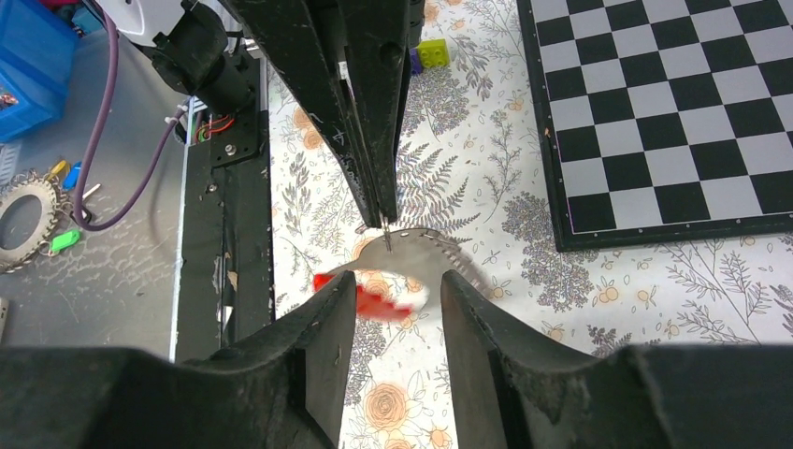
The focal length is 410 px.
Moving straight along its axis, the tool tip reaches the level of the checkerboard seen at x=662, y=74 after two hundred seventy-six millimetres.
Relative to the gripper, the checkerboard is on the right.
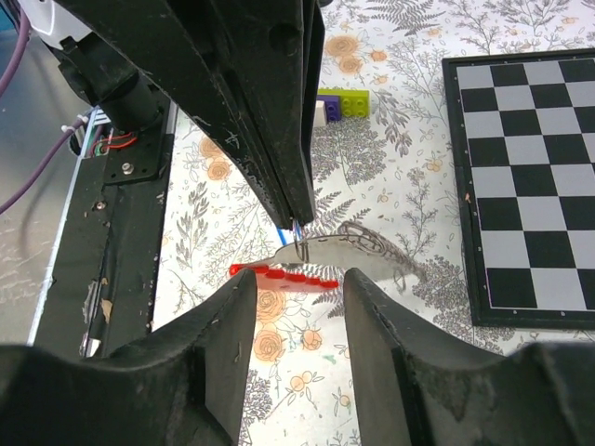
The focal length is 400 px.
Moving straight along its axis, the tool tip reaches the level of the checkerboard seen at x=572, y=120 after two hundred fifty-seven millimetres.
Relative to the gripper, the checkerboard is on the right.
